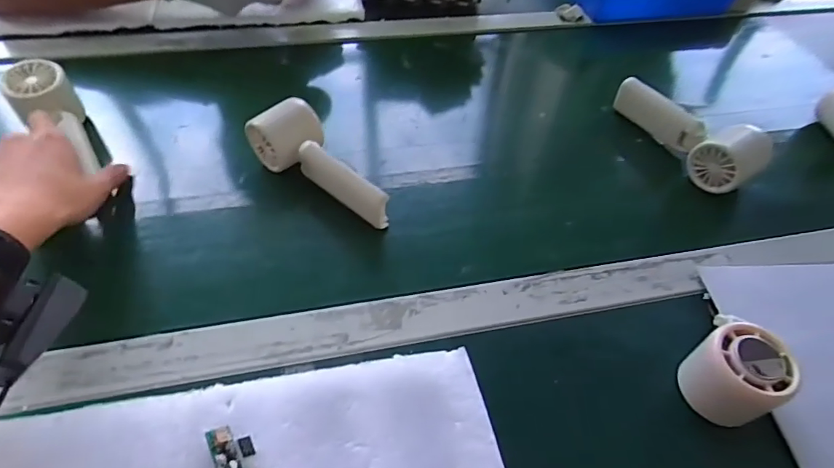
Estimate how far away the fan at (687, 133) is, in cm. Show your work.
Edge pixels: (612, 105), (765, 168)
True size ≈ 17.6 cm
Size in pixels = √((765 - 612)² + (168 - 105)²) = 165 px
Focal length ≈ 490 px
Distance = focal length × true size / size in pixels = 490 × 17.6 / 165 = 52.3 cm
